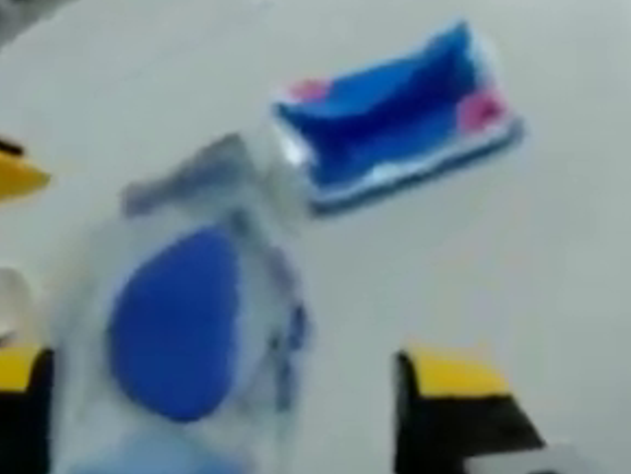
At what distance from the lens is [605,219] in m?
0.198

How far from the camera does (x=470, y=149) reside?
0.245 metres

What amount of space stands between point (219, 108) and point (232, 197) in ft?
0.423

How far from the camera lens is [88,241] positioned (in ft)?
1.019

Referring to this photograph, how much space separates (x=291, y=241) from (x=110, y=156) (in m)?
0.217

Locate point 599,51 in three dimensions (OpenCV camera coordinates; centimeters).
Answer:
(20.1, -11.1, 25.7)

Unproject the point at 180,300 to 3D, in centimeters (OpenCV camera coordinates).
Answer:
(-7.0, 3.5, 23.7)

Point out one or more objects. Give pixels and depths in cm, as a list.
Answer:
- blue disc (177, 350): 21.7 cm

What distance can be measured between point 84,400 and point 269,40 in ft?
1.130

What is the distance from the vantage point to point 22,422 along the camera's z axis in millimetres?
72

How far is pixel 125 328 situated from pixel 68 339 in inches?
2.35

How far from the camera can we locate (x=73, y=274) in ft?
0.965

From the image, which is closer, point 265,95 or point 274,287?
point 274,287

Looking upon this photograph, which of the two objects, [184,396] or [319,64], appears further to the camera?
[319,64]

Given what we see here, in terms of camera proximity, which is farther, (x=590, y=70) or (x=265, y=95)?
(x=265, y=95)

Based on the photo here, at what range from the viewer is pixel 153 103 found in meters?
0.408

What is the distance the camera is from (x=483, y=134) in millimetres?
246

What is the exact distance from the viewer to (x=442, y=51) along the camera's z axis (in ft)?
0.820
